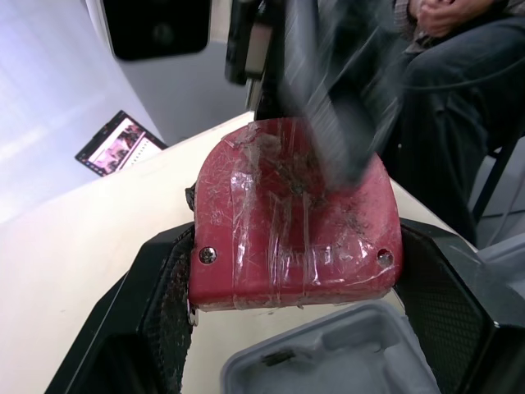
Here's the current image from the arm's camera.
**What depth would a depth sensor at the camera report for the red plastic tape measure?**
8.6 cm

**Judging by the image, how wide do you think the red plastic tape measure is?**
5.4 cm

